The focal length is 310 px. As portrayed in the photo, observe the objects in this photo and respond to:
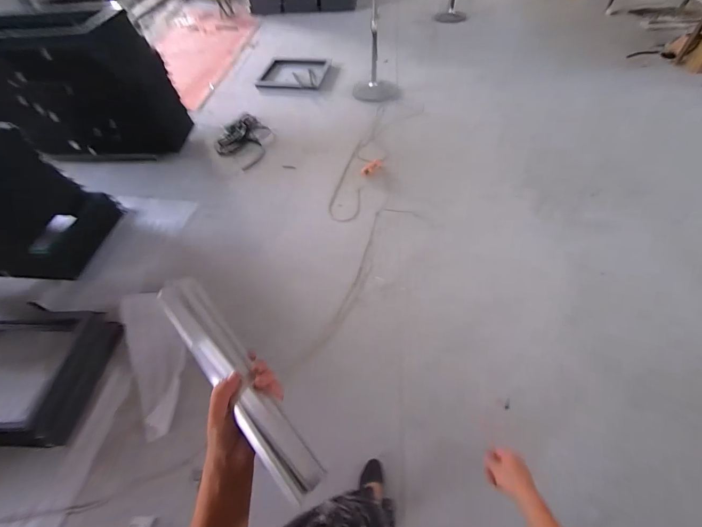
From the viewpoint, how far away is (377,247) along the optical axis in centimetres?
205.4

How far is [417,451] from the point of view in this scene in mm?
1523

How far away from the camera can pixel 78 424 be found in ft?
4.865

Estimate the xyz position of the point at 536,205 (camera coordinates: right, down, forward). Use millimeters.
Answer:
(1350, -422, 2279)

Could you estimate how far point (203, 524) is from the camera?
0.367m

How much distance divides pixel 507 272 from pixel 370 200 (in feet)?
3.536

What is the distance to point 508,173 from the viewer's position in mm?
2374

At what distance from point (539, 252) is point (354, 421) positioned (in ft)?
5.554

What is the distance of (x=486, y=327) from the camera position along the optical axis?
1.598 m

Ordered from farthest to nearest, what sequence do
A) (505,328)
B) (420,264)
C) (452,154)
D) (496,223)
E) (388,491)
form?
(452,154)
(496,223)
(420,264)
(505,328)
(388,491)

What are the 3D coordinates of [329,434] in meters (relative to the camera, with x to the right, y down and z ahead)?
(-0.105, 0.834, 1.536)

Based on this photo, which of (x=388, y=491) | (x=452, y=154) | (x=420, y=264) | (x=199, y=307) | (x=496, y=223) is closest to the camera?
(x=199, y=307)

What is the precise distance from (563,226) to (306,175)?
75.10 inches

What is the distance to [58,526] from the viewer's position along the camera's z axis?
1.227 metres

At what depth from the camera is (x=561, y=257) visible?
2.184 metres

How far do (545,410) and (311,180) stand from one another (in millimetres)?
2014

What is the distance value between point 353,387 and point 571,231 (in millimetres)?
1866

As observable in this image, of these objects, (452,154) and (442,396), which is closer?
(442,396)

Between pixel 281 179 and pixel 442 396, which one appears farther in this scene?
pixel 281 179

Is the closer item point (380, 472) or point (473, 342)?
point (380, 472)

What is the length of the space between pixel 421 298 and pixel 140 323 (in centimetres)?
153.3

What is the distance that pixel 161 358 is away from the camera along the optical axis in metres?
1.579

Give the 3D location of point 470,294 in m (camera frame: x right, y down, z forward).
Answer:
(0.642, 0.163, 1.685)
